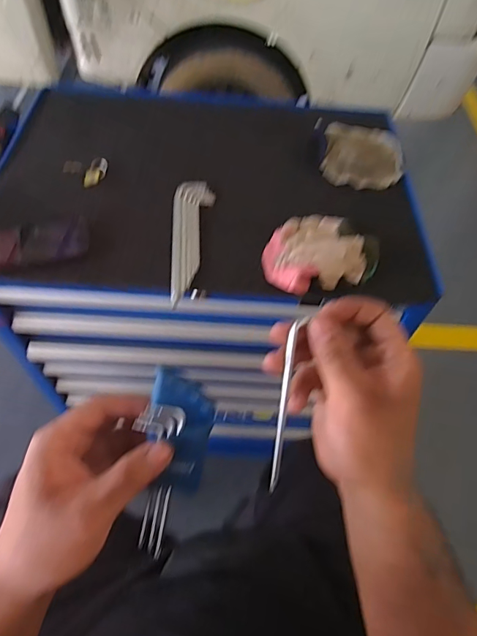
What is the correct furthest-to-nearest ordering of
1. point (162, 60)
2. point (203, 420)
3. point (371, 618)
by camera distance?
point (162, 60)
point (371, 618)
point (203, 420)

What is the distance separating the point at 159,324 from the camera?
0.774m

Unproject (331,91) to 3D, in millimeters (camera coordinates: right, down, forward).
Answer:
(399, -969, 1814)

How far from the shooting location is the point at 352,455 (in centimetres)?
26.3

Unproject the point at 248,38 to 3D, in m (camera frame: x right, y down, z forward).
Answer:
(0.040, -1.144, 1.732)

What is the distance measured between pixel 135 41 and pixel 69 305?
4.935 feet

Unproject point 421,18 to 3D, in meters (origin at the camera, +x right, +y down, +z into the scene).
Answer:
(0.698, -1.141, 1.614)

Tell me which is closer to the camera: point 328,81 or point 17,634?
point 17,634

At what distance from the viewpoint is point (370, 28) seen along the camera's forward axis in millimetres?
1660

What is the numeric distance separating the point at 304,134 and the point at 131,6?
4.465 feet

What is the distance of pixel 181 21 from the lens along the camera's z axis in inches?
65.14

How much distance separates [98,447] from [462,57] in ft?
6.964

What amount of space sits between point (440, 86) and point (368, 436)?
203.5cm

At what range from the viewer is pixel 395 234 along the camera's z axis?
2.114ft

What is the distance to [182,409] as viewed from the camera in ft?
0.912

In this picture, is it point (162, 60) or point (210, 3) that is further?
point (162, 60)

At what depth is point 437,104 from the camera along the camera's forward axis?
186.3cm

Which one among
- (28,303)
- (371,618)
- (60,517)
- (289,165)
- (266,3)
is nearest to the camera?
(60,517)

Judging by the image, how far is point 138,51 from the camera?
1.757m

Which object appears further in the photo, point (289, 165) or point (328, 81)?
point (328, 81)

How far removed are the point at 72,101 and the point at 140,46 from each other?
1.168 metres

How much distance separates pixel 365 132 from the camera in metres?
0.802

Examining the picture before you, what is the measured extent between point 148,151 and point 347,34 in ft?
4.563
